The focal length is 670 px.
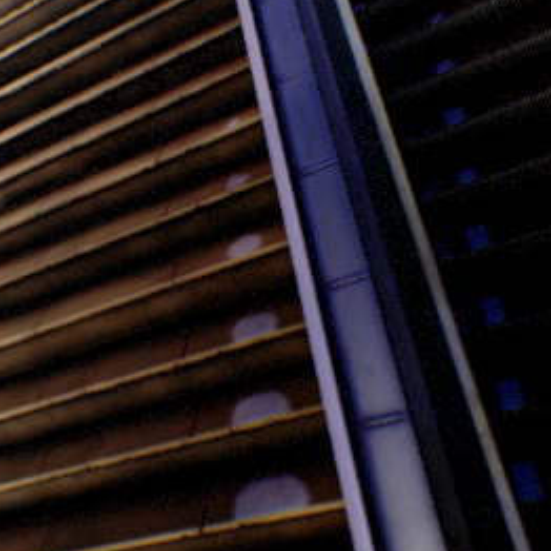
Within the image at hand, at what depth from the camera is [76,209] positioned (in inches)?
178

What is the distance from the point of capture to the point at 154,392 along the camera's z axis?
392 cm

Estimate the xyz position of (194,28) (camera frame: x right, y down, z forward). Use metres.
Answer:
(-0.61, -1.85, 4.78)

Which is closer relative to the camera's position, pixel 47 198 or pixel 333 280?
pixel 333 280

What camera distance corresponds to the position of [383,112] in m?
4.01

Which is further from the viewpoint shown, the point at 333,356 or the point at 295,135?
the point at 295,135

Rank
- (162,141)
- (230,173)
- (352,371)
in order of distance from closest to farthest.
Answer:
(352,371) → (230,173) → (162,141)

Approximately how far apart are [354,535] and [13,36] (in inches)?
200

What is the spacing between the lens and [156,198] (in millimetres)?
4372

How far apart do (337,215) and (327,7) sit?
1508mm

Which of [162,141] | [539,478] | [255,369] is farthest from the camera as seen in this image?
[162,141]

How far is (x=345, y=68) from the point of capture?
3.57 metres

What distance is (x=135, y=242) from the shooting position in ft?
13.8

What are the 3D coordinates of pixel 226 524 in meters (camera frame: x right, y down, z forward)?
(-0.26, 1.17, 3.40)

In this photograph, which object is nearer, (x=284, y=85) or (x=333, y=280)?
(x=333, y=280)

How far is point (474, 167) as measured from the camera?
4018 mm

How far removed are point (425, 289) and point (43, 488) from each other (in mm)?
2487

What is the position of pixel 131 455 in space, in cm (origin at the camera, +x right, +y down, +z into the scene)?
(-79, 95, 372)

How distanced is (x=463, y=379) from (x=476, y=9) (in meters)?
2.37

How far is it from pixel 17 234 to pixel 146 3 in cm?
208

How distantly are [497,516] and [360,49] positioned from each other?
2697 mm

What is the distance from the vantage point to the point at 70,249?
434 centimetres

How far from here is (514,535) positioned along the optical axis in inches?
122
